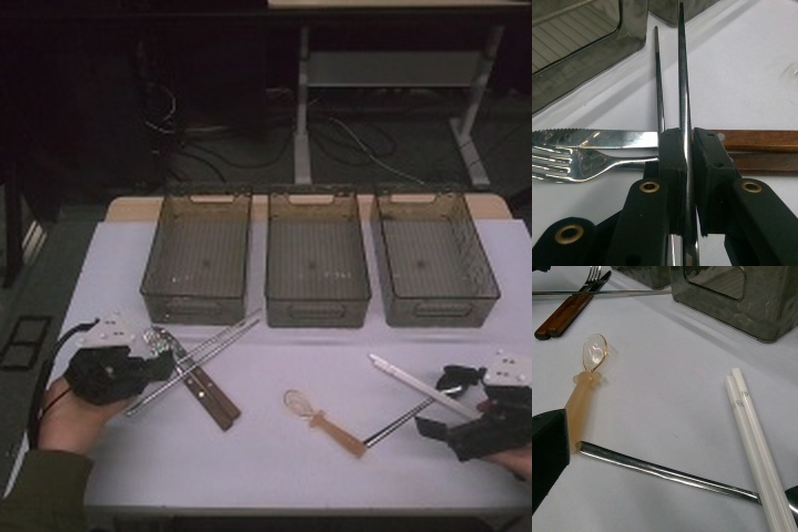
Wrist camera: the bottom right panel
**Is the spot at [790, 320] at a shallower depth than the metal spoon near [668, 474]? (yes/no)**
no

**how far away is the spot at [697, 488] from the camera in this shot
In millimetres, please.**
144 millimetres

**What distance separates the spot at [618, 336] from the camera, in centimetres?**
27.2 centimetres

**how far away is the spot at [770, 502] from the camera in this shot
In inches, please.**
5.0 inches

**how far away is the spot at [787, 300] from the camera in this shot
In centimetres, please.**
20.0 centimetres

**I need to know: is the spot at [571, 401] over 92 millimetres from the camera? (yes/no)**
yes

